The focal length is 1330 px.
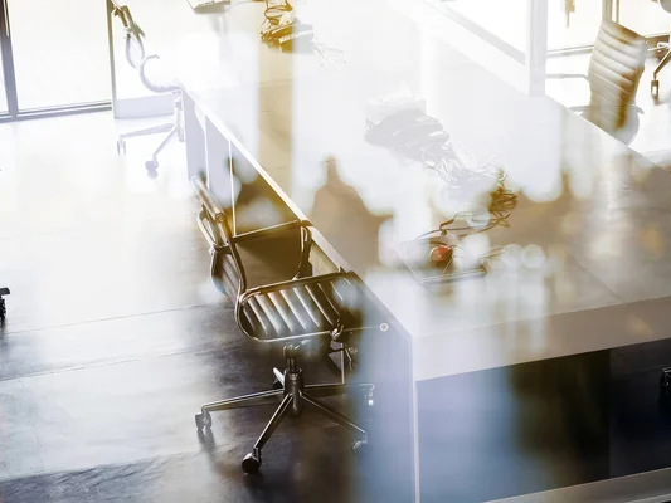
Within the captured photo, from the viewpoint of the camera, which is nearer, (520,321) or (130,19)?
(520,321)

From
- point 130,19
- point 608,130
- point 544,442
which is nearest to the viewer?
point 544,442

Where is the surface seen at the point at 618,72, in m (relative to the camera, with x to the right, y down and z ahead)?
(1.14, -0.72, 5.36)

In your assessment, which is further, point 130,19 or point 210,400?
point 130,19

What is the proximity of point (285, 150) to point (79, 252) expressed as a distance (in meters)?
1.58

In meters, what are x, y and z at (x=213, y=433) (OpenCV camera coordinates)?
(-0.41, 0.61, 4.48)

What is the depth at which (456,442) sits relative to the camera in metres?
3.90

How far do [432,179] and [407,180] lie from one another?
8 cm

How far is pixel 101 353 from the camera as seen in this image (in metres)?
5.06

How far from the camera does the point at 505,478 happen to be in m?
3.93

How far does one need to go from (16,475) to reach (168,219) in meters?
2.22

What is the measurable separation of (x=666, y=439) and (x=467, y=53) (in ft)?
7.20

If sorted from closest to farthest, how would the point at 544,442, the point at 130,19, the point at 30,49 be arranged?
1. the point at 544,442
2. the point at 130,19
3. the point at 30,49

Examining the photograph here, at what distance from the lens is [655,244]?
3783 mm

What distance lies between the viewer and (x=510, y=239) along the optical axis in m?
3.88

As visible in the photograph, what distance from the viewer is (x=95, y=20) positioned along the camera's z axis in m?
9.90

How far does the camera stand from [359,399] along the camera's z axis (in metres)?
4.55

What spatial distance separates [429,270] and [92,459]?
1394 mm

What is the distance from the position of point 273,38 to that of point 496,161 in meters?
1.87

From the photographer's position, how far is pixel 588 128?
4.80m

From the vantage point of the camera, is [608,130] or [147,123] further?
[147,123]

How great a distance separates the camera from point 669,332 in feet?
11.5

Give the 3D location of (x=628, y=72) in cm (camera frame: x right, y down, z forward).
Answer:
(116, -71, 528)
